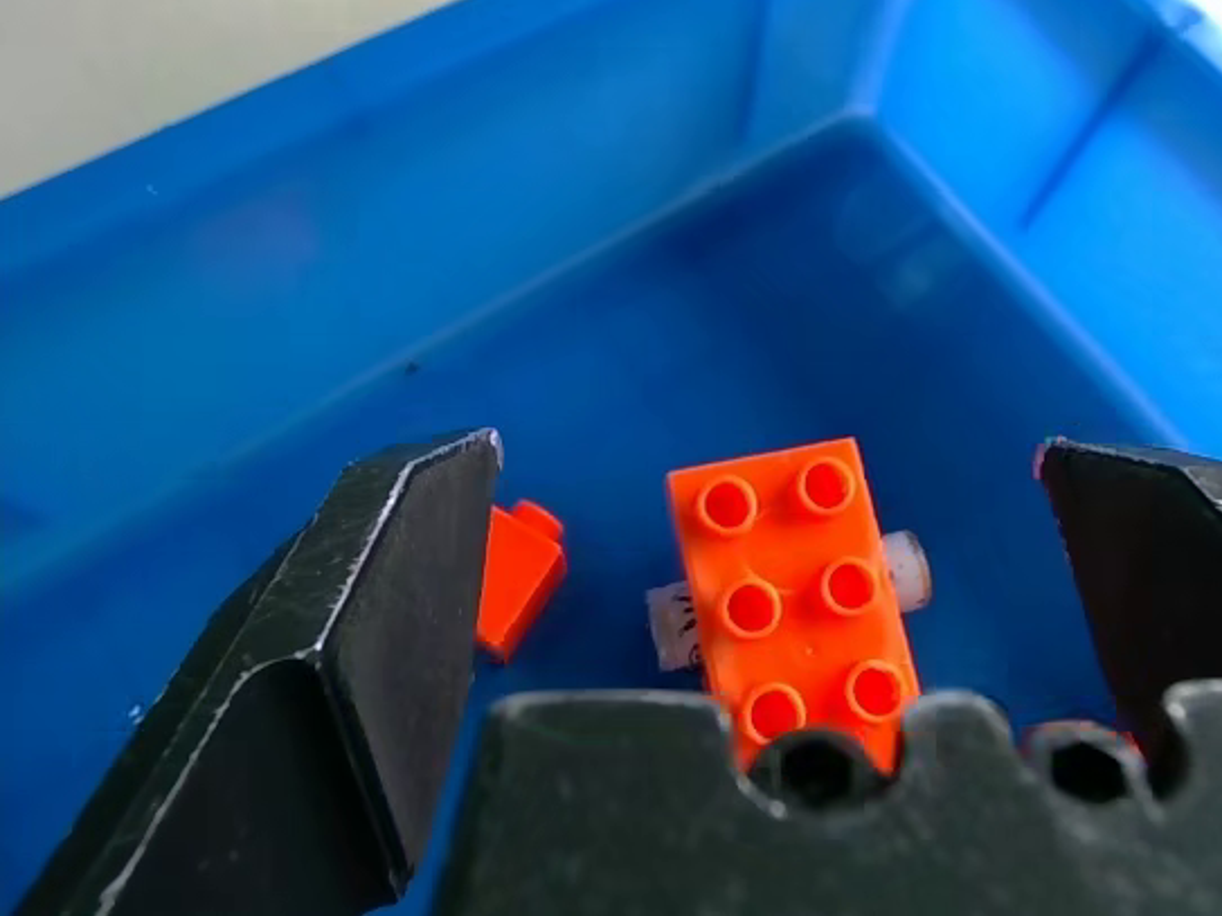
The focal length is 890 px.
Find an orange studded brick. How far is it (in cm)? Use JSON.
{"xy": [791, 588], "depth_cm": 13.5}
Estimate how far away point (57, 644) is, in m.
0.160
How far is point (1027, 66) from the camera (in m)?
0.173
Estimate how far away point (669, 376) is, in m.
0.189
